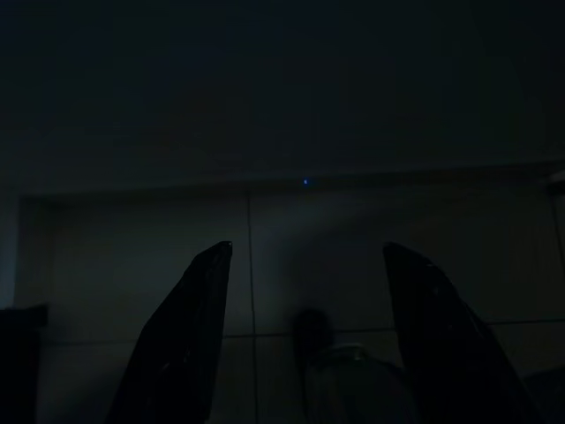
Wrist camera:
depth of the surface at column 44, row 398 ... 622 mm
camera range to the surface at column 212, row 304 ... 83 mm
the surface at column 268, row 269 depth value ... 643 mm
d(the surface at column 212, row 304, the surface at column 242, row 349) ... 585 mm
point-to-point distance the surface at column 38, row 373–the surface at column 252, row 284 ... 416 mm
